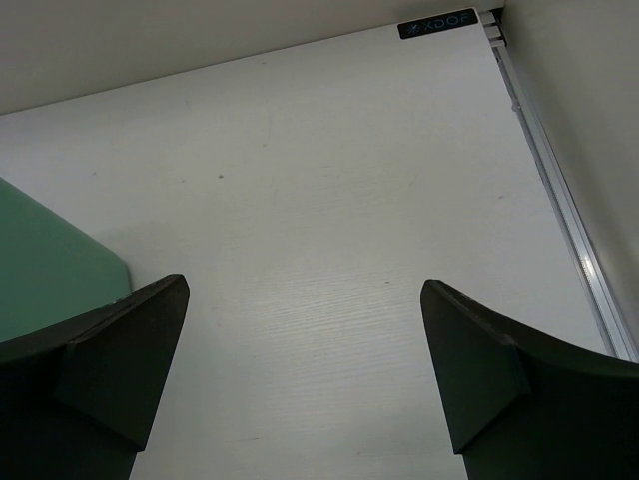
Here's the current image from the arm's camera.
Question: distance from camera to the metal rail at 558,201?
Answer: Roughly 44.9cm

Question: Which one is more in the foreground, pixel 192,18 or pixel 515,380?
Answer: Pixel 515,380

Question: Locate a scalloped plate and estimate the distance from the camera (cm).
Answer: Scalloped plate not found

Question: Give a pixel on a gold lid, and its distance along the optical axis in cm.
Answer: Not visible

